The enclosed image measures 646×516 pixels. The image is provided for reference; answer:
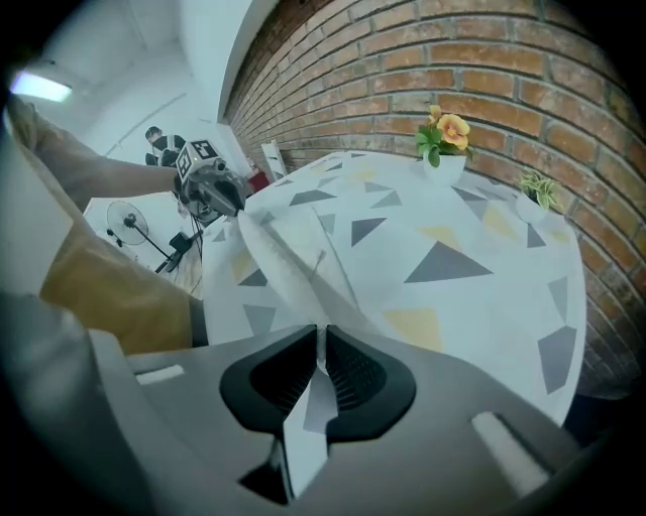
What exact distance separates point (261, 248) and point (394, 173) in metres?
0.34

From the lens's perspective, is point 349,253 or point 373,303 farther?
point 349,253

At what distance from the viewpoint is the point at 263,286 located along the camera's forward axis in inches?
8.20

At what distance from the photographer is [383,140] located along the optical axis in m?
0.39

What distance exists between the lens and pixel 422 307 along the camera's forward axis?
13.3 cm

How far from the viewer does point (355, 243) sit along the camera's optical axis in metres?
0.21

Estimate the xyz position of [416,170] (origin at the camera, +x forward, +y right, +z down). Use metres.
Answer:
(0.313, 0.225, -0.200)

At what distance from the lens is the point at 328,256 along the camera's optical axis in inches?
8.36

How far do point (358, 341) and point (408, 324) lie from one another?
0.08 meters

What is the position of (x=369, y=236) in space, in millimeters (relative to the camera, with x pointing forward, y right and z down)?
(217, 67, -23)

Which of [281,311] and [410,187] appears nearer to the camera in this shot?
[281,311]

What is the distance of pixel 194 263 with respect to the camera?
5.906 ft

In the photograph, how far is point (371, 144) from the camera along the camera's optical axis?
17.13 inches

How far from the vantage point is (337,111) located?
43.1 centimetres

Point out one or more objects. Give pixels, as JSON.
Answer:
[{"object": "towel", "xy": [292, 267]}]

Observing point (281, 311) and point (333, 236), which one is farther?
point (333, 236)

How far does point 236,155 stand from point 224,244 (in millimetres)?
2381

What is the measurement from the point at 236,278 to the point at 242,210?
0.14 metres
